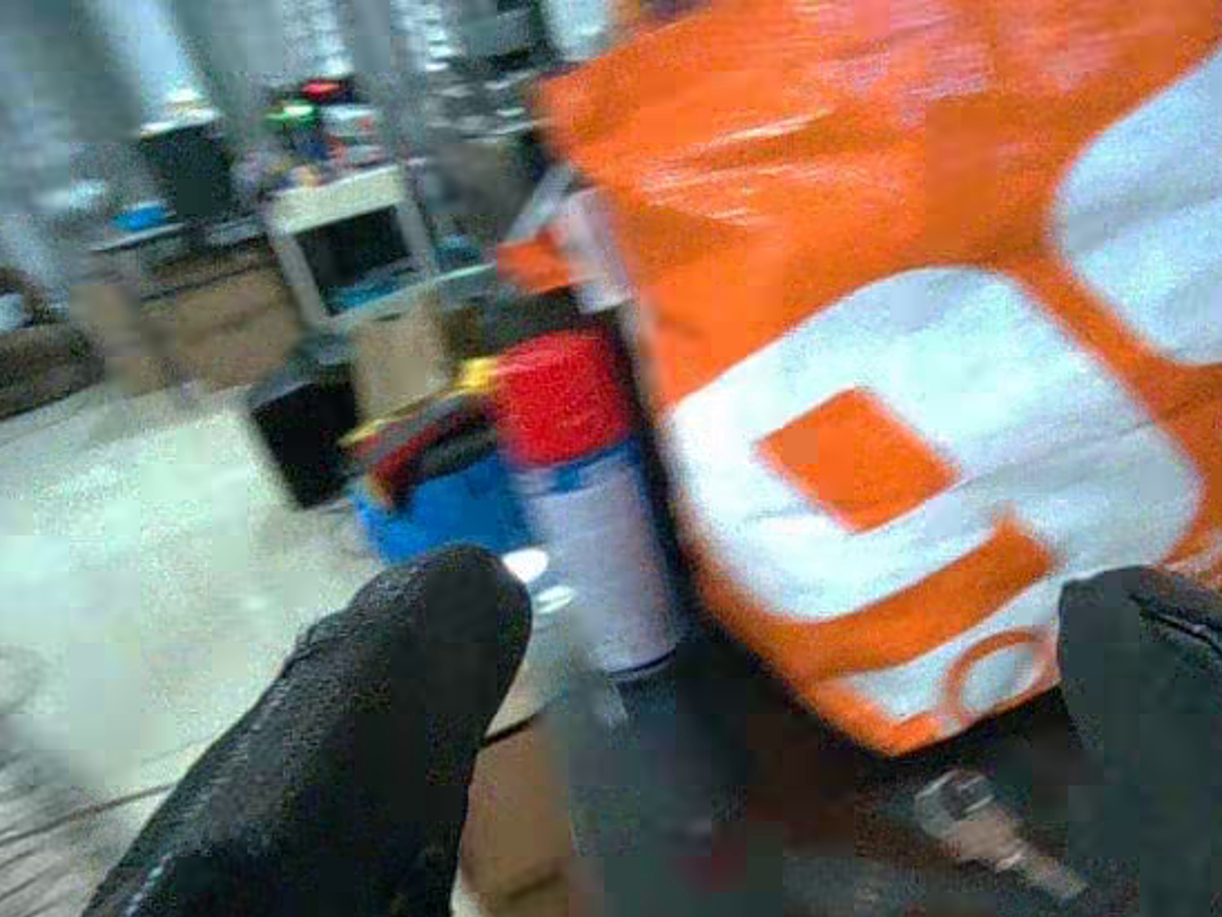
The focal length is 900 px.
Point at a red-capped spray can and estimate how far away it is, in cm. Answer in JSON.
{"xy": [565, 411], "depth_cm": 44.2}
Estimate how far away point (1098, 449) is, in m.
0.37
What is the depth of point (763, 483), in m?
0.38
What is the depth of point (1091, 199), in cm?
32.8
